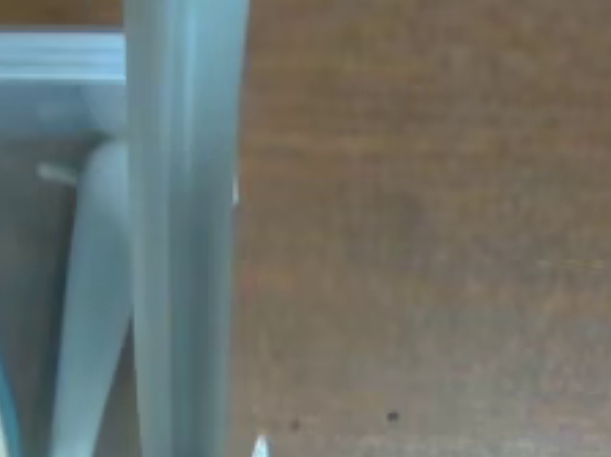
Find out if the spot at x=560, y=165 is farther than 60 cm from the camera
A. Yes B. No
B
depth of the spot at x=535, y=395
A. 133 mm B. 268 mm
B
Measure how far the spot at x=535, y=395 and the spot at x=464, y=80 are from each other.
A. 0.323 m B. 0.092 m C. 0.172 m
B
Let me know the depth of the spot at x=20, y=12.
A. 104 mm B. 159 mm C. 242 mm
C
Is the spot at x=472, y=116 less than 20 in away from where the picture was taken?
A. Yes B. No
A
